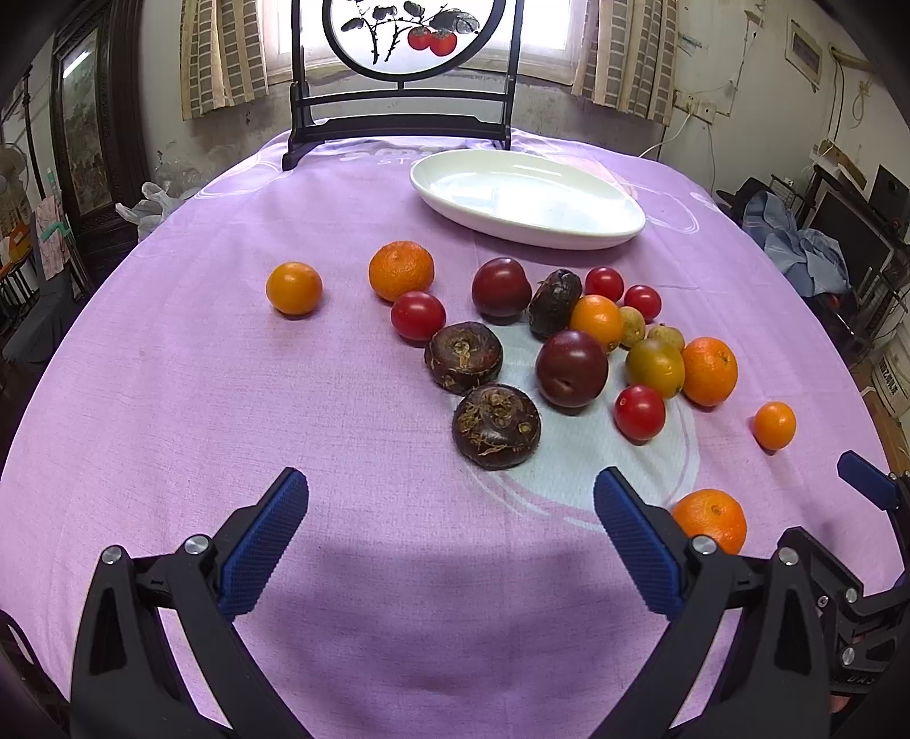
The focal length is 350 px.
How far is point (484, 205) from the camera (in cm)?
33.2
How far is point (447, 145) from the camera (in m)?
0.482
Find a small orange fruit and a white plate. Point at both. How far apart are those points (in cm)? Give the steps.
Small orange fruit: at (402, 265), depth ~ 21.6 cm
White plate: at (513, 196), depth ~ 35.7 cm
Offset across the image ~ 16.7 cm
Depth offset = 35.7 - 21.6 = 14.1 cm
Total distance = sqrt(offset across the image**2 + depth offset**2) = sqrt(16.7**2 + 14.1**2) = 21.9 cm
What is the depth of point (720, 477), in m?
0.157
